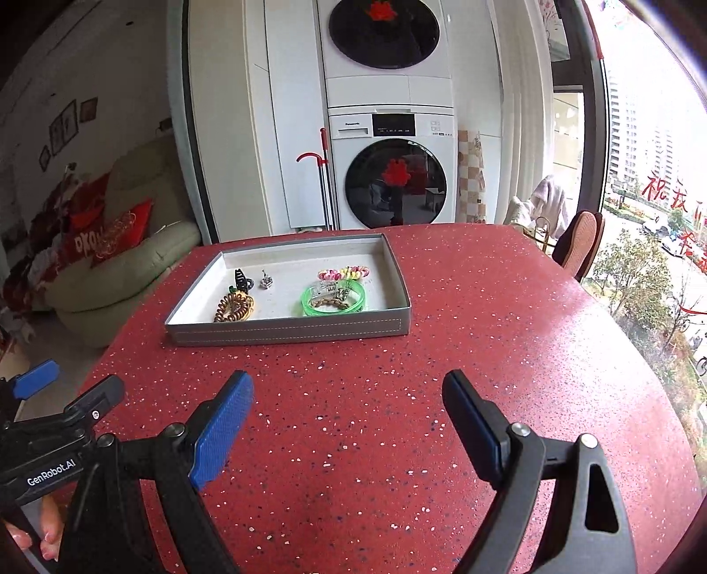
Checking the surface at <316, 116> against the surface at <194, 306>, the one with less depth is the surface at <194, 306>.
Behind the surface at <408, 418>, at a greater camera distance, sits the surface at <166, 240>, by 69.0 cm.
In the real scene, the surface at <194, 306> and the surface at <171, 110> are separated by 107.3 cm, point to point.
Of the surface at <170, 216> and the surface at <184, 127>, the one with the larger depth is the surface at <170, 216>.
